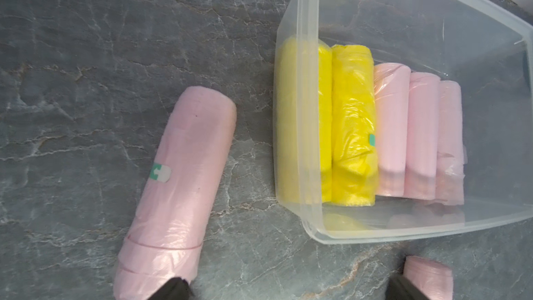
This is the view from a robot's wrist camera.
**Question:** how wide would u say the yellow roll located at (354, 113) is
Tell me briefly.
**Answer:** Close to 4.0 centimetres.

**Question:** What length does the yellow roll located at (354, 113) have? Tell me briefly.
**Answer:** Somewhere around 13.9 centimetres.

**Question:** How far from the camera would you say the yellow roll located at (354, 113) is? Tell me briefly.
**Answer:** I'd say 20.9 centimetres.

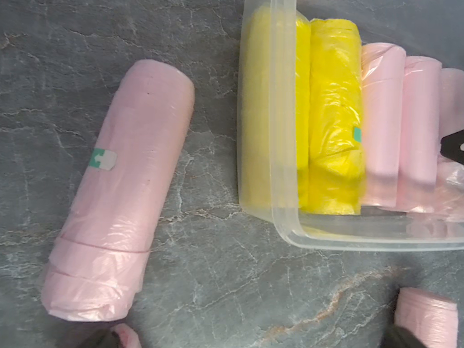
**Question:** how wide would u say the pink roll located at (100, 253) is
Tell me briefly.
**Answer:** Close to 4.6 centimetres.

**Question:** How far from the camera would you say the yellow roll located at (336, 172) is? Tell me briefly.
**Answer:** I'd say 22.0 centimetres.

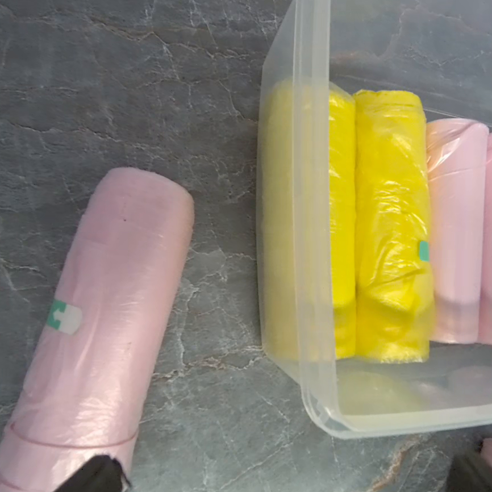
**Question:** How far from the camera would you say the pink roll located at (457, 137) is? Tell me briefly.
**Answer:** I'd say 22.9 centimetres.

